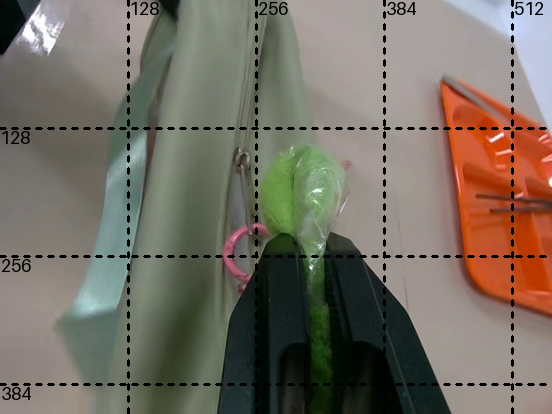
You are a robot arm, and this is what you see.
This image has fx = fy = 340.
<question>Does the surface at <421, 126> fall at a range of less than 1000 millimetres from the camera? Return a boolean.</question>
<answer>true</answer>
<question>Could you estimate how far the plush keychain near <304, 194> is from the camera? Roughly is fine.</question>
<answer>94 millimetres</answer>
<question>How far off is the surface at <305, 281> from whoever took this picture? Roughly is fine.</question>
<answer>79 millimetres</answer>
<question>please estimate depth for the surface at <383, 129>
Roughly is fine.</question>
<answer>423 millimetres</answer>
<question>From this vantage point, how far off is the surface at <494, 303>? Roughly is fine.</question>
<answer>352 millimetres</answer>
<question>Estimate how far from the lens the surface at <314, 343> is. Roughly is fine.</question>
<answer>70 millimetres</answer>
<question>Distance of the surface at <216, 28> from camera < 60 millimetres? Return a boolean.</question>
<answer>false</answer>
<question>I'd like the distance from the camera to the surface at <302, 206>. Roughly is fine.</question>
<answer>92 millimetres</answer>
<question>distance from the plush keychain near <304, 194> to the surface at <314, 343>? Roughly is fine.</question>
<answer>40 millimetres</answer>
